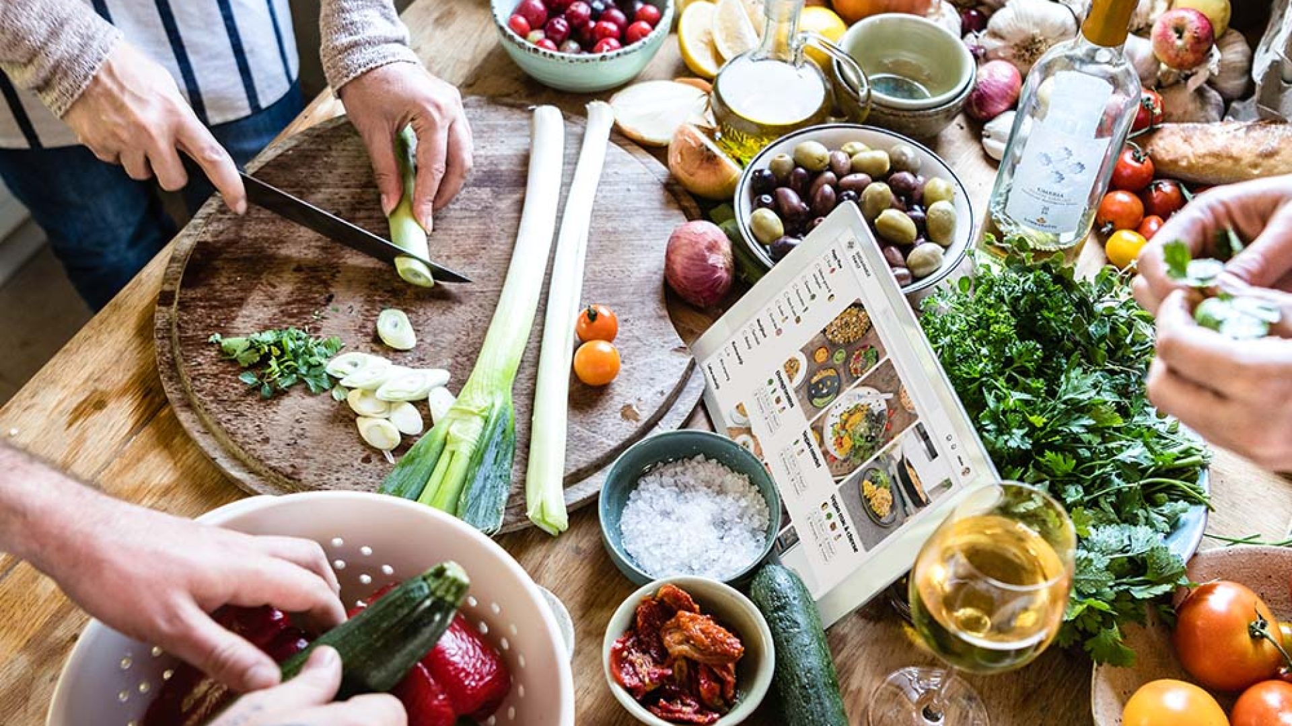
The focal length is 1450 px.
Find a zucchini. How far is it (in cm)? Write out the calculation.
Position in the image: (391, 632)
Edges: (283, 679), (467, 577)
Size in pixels = √((467 - 283)² + (679 - 577)²) = 210 px
True size ≈ 10.2 cm
Distance = focal length · true size / size in pixels = 1450 · 10.2 / 210 = 70.4 cm
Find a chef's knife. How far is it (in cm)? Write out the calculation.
Position in the image: (335, 226)
Edges: (239, 172), (469, 280)
Size in pixels = √((469 - 239)² + (280 - 172)²) = 254 px
True size ≈ 17.6 cm
Distance = focal length · true size / size in pixels = 1450 · 17.6 / 254 = 100.5 cm
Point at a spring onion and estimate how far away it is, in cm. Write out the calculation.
Position in the image: (564, 333)
Edges: (540, 528), (595, 101)
Size in pixels = √((595 - 540)² + (528 - 101)²) = 431 px
True size ≈ 28.8 cm
Distance = focal length · true size / size in pixels = 1450 · 28.8 / 431 = 96.9 cm
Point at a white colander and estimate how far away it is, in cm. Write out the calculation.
Position in the image: (361, 570)
Edges: (81, 636), (535, 585)
Size in pixels = √((535 - 81)² + (636 - 585)²) = 457 px
True size ≈ 24.2 cm
Distance = focal length · true size / size in pixels = 1450 · 24.2 / 457 = 76.8 cm
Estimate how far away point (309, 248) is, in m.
1.026
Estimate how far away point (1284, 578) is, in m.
0.859
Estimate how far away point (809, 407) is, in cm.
89.0
